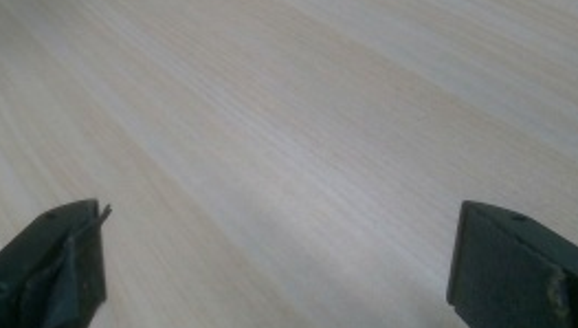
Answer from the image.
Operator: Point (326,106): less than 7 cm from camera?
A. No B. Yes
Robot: A. No
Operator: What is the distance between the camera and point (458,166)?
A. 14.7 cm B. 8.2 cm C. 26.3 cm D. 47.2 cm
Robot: A. 14.7 cm
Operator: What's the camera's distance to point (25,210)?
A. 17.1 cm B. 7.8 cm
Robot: A. 17.1 cm
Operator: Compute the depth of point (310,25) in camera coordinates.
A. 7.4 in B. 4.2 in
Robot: A. 7.4 in
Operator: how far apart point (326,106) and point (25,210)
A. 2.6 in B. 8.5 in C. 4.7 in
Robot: C. 4.7 in
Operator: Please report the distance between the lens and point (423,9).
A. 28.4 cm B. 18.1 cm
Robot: B. 18.1 cm
